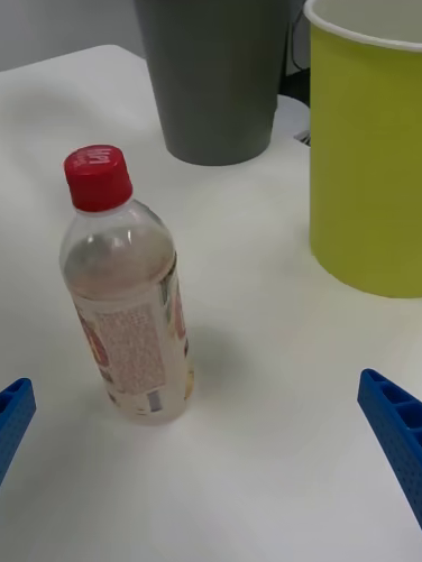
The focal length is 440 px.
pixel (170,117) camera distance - 57.8 centimeters
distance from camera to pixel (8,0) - 153.9 centimeters
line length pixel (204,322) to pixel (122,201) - 21.0 centimeters
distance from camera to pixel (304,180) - 56.6 centimeters
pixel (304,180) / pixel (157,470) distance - 39.6 centimeters
